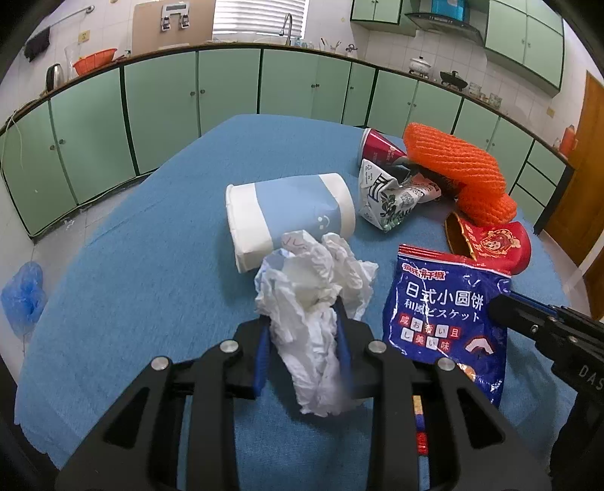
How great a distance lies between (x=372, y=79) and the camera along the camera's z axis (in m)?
1.845

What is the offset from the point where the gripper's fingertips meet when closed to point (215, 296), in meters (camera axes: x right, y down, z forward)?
(-0.053, -0.006, 0.001)

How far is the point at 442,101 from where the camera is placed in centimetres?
149.4

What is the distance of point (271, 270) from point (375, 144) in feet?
0.707

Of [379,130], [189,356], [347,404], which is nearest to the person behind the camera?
[347,404]

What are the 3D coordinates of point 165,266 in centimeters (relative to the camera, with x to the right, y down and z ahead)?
(-9.7, 1.2, 14.2)

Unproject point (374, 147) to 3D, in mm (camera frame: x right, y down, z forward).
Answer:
(80, -115, 240)

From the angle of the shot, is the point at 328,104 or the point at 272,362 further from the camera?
the point at 328,104

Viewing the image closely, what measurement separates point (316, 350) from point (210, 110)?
4.926 feet

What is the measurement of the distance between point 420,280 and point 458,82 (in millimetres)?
2445

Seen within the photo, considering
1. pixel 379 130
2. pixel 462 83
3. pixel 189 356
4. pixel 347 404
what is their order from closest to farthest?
pixel 347 404 → pixel 189 356 → pixel 462 83 → pixel 379 130

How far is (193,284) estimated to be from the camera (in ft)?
0.443

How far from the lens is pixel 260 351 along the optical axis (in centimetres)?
7.9

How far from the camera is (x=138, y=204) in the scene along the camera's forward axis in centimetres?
18.8

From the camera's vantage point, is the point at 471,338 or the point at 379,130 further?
the point at 379,130

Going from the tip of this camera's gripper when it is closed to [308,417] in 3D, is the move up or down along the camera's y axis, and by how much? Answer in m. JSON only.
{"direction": "down", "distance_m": 0.045}

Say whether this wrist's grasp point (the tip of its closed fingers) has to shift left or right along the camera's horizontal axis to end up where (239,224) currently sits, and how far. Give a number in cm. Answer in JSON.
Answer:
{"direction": "left", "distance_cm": 3.3}

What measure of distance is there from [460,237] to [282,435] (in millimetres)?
210

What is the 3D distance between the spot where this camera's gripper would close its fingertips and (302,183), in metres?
0.078

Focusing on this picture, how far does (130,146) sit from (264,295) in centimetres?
140.4

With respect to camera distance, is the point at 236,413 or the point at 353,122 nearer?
the point at 236,413

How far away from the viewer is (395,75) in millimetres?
1680

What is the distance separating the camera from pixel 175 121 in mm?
1048

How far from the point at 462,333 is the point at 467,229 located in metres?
0.115

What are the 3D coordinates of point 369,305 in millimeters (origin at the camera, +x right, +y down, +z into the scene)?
(41, 36, 139)

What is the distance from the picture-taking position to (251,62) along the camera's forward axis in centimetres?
108.8

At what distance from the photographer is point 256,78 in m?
1.193
